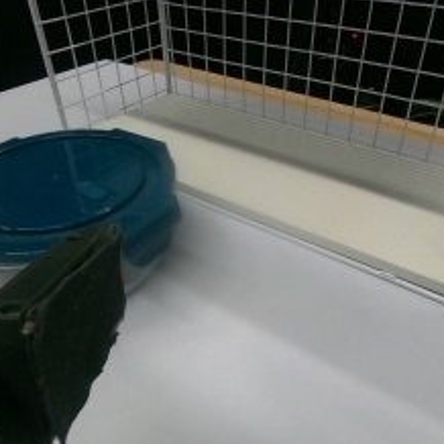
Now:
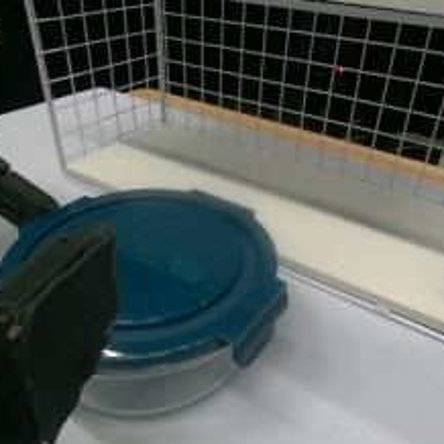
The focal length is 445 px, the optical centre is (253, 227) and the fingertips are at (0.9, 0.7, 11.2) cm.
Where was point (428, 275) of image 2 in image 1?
[436, 240]
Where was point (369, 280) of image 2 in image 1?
[374, 245]
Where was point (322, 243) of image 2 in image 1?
[326, 209]
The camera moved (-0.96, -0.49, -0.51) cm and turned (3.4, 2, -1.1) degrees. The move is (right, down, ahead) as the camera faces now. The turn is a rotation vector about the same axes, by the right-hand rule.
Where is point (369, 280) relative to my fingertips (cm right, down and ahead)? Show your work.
In image 1: (374, 245)
Lens distortion: small
Corrected for the turn = (374, 245) rotated by (-3.4, -2, 1.1) degrees = (357, 273)
Shift in x = 357 − 369 = -12 px
Pixels from centre = 357 − 253 = 104 px
Depth = (focal length × move right − pixels from centre × move ahead) ÷ shift = (445 × (-0.96) − 104 × (-0.51)) ÷ (-12) = (-427.2 − (-53.04)) ÷ (-12) = -374.16 ÷ (-12) = 31.2 cm
Right of the camera = (x − centre x) × depth ÷ focal length = (369 − 253) × 31.2 ÷ 445 = 8.1 cm
Down from the camera = (y − centre y) × depth ÷ focal length = (280 − 227) × 31.2 ÷ 445 = 3.7 cm
From the fingertips = (right, down, depth) − fingertips = (8.1, 3.7, 31.2) − (0.9, 0.7, 11.2) = (7.2, 3.0, 20.0) cm
Would closing now pinch that exact spot? no
